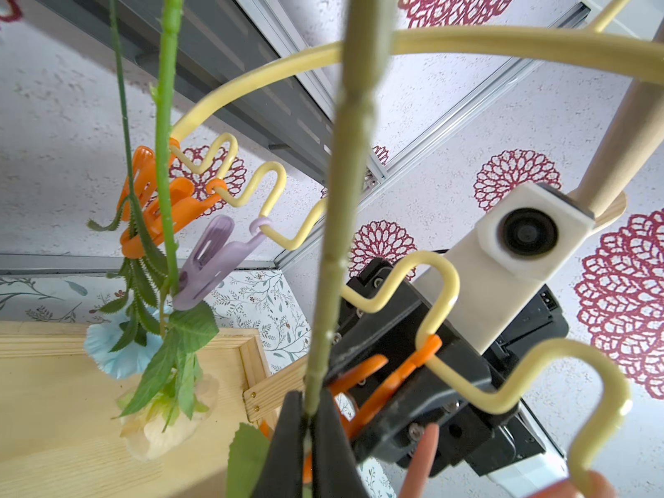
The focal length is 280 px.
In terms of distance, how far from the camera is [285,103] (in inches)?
13.07

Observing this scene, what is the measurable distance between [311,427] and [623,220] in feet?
2.676

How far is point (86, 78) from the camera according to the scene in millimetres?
248

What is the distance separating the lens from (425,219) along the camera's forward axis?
2.541ft

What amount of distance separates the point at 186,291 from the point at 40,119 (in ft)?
0.831

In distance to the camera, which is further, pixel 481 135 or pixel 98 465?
pixel 481 135

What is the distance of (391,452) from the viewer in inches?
5.27

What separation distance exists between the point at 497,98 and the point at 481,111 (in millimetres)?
42

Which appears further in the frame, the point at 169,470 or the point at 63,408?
the point at 169,470

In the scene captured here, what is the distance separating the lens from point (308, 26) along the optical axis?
0.328 metres

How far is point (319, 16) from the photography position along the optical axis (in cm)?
32.6

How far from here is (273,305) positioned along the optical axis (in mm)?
722

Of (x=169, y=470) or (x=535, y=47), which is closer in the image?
(x=535, y=47)

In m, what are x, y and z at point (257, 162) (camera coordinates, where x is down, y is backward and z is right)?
(-0.145, -0.489, -0.135)

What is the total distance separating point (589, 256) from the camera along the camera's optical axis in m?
0.633

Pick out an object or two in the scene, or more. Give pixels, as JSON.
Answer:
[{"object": "flower stem", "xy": [344, 216]}]

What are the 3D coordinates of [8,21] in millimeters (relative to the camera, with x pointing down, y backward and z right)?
(-160, -190, -242)

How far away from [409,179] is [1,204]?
0.784 meters
